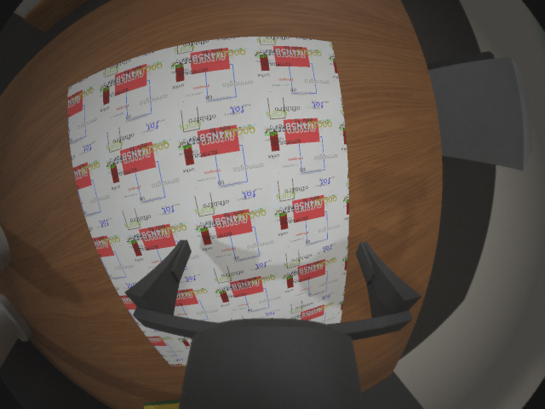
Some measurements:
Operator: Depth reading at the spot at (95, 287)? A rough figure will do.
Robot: 120 millimetres.
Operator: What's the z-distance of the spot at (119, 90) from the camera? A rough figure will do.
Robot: 92 millimetres.
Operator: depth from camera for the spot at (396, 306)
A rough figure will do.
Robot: 71 millimetres.
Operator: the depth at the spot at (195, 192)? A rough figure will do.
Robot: 125 millimetres.
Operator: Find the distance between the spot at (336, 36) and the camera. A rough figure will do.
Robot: 115 millimetres.
